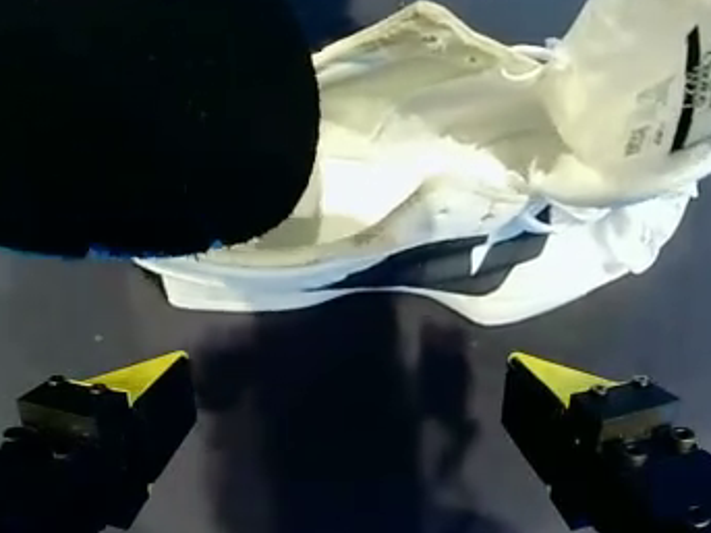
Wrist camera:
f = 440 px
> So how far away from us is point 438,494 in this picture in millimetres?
205
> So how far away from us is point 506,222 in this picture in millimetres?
132
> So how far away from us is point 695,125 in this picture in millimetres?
74
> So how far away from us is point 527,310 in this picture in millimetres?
208
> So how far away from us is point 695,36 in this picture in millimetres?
70
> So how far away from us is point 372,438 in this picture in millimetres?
207
